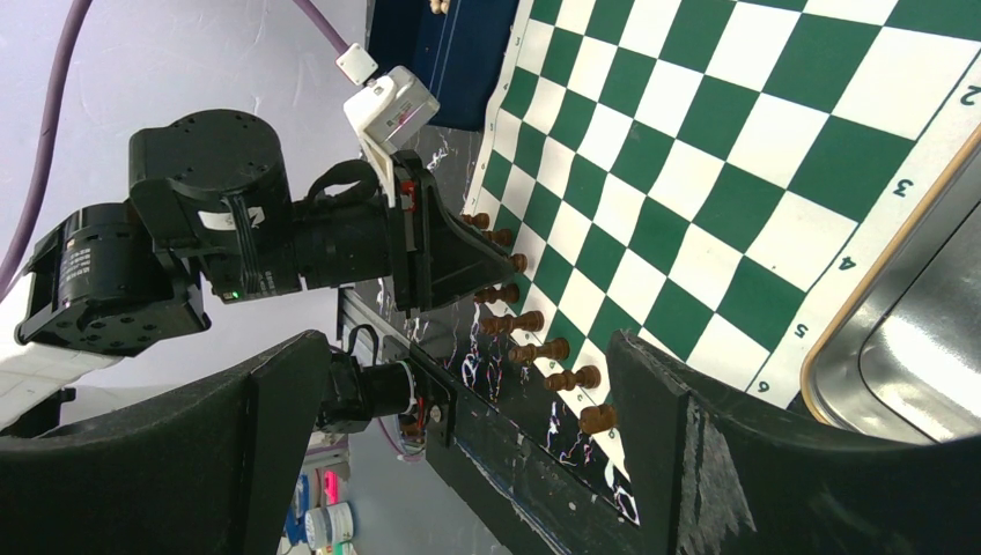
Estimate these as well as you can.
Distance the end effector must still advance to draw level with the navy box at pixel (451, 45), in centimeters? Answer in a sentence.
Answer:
The approach-axis offset between the TCP and the navy box is 33.3 centimetres.
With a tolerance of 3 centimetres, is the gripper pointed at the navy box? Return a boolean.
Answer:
false
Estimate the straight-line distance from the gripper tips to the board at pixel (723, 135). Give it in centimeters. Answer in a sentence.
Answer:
Measured at the fingertips, my distance to the board at pixel (723, 135) is 20.2 centimetres.
